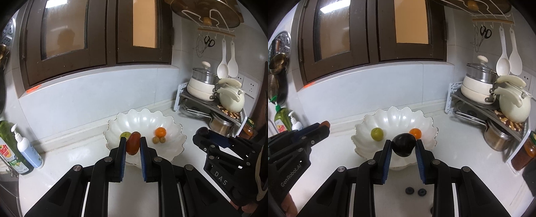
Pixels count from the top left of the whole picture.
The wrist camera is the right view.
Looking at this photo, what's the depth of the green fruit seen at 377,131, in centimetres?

I'd estimate 35.0 centimetres.

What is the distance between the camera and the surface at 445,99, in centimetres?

I'd estimate 53.5 centimetres.

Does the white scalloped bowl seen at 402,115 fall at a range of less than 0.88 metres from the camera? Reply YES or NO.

YES

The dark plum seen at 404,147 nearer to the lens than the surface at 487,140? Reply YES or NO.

YES

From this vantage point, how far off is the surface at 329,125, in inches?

The surface at 329,125 sits about 5.1 inches away.

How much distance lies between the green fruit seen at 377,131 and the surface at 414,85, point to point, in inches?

Just about 10.0 inches.

